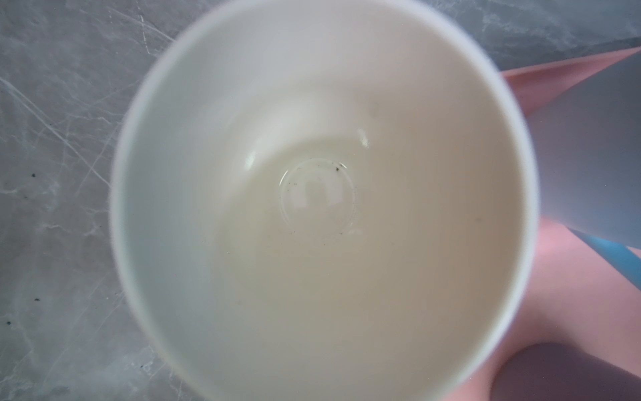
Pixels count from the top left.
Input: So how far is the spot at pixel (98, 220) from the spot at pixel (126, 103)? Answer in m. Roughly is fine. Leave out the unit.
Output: 0.08
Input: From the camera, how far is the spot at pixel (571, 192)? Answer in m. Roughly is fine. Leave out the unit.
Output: 0.10
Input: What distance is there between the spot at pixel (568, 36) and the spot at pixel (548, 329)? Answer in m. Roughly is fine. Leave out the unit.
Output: 0.18
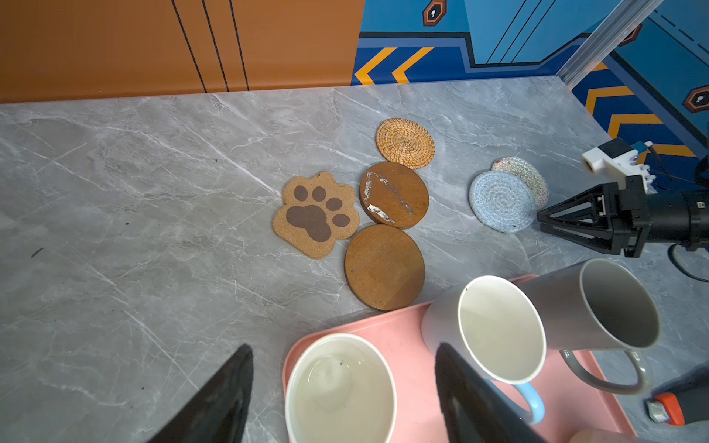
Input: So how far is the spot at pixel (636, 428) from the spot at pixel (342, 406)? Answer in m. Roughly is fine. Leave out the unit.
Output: 0.36
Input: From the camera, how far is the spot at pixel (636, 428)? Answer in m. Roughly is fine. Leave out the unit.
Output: 0.30
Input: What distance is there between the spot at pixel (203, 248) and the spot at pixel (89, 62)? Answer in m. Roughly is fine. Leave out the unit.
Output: 0.32
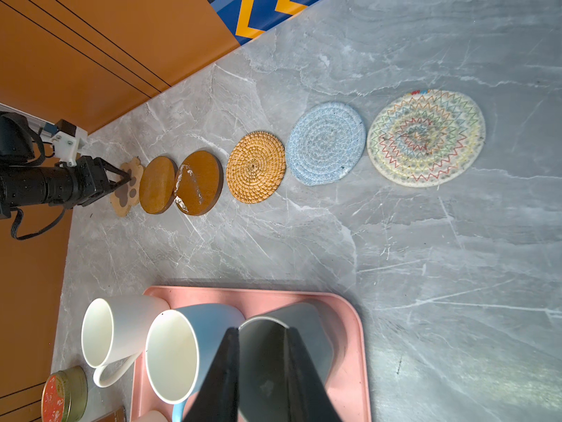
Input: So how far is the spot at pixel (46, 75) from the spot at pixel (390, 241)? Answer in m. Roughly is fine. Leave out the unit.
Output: 0.73
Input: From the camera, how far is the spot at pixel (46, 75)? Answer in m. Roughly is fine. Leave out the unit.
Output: 0.47
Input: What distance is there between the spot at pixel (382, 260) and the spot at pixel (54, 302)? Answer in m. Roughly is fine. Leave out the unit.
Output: 0.80
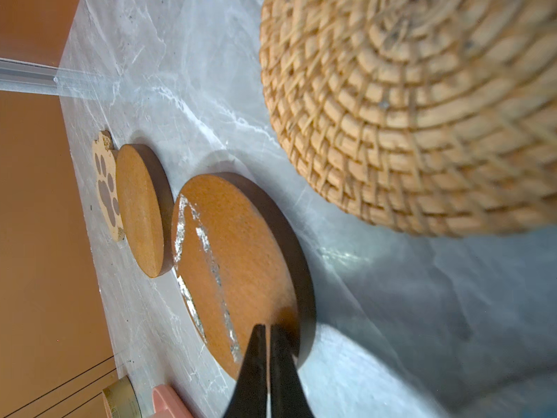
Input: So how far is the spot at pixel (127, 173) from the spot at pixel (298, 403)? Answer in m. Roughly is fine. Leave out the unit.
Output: 0.21
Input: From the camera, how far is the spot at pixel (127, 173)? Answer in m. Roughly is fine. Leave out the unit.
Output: 0.20
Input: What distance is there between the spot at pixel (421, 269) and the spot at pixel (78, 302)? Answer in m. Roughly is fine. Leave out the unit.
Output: 0.70
